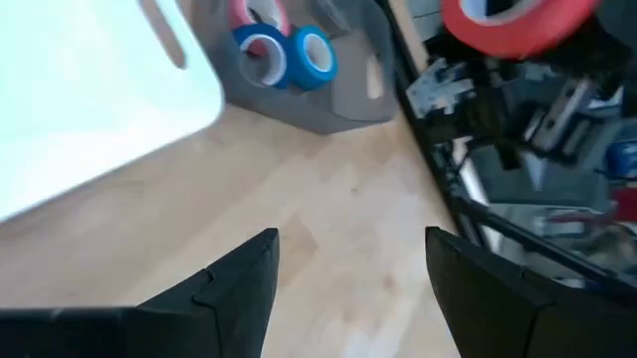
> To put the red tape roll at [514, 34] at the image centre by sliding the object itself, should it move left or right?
Left
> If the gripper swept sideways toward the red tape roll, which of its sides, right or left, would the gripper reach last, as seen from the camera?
Right
